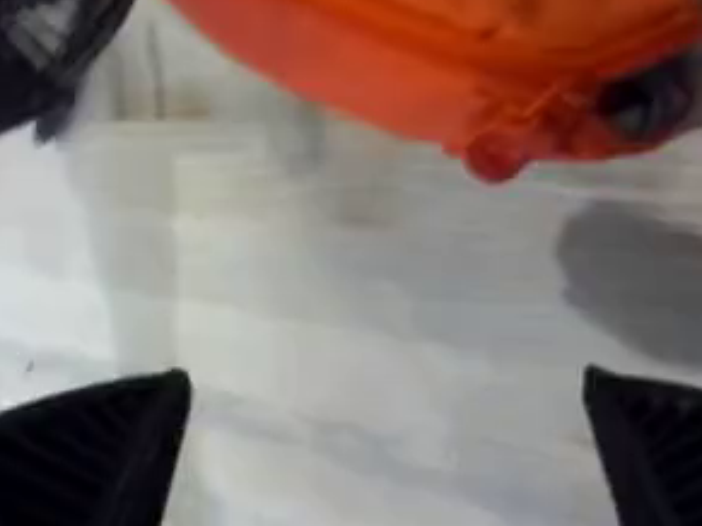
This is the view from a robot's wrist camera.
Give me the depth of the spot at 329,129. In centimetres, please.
The spot at 329,129 sits about 37.8cm away.
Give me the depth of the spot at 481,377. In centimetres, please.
The spot at 481,377 sits about 35.1cm away.
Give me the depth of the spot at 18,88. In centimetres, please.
The spot at 18,88 sits about 30.8cm away.
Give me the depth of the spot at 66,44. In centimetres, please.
The spot at 66,44 sits about 32.2cm away.
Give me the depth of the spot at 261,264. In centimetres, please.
The spot at 261,264 sits about 42.0cm away.
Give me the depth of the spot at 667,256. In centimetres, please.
The spot at 667,256 sits about 29.3cm away.
